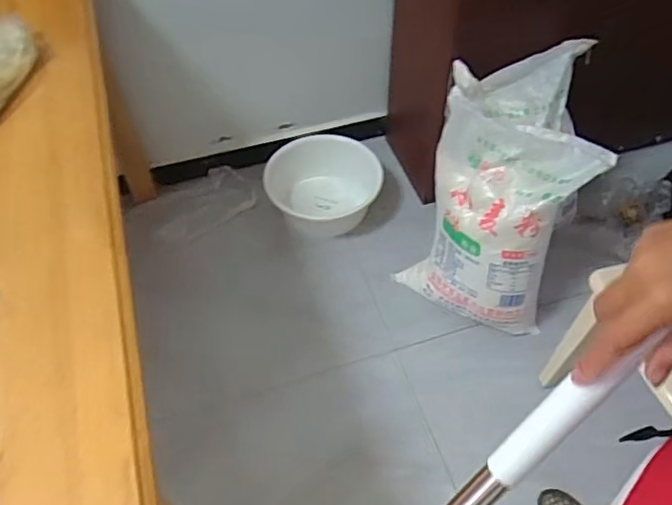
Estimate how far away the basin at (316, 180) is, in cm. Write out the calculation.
Endpoints: (263, 183), (383, 183)
Real span ≈ 37.2 cm
Span in pixels = 383 - 263 = 120 px
Focal length ≈ 580 px
Depth = focal length * real span / span in pixels = 580 * 37.2 / 120 = 179.8 cm
